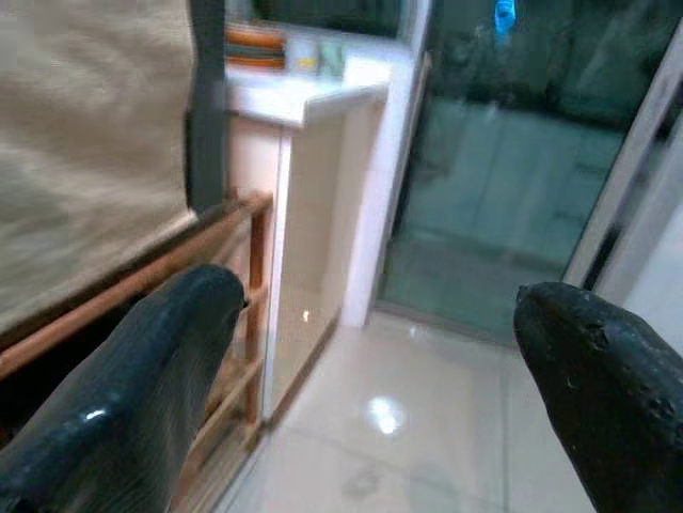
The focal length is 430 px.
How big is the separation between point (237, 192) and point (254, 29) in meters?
0.45

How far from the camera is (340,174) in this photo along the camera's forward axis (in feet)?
3.04

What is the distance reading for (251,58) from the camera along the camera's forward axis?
3.064 feet

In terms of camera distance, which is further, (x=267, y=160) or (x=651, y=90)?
(x=651, y=90)

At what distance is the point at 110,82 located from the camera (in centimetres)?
36.3

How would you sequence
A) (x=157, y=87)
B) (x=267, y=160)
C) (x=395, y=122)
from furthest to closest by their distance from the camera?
(x=395, y=122) > (x=267, y=160) > (x=157, y=87)

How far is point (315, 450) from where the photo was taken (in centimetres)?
98.9

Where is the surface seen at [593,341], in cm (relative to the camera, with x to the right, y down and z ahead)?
(4.2, 1.5, 7.2)

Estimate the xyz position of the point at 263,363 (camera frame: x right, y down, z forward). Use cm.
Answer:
(-16.2, 22.7, 88.6)

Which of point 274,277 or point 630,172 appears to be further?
point 630,172

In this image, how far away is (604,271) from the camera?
1.21 m

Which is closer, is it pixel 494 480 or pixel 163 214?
pixel 163 214

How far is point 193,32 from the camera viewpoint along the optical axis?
43.8cm

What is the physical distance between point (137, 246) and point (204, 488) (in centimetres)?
60.4

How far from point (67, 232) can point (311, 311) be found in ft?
2.26

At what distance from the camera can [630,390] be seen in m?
0.07

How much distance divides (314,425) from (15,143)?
0.90 m

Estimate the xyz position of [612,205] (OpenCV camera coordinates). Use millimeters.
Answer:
(713, -124, 1141)

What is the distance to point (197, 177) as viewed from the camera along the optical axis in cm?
52.3

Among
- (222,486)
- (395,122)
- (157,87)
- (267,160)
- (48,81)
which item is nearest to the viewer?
(48,81)

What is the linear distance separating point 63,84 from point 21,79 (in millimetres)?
30

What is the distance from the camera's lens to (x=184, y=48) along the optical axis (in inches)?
16.83

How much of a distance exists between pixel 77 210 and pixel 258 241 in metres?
0.39
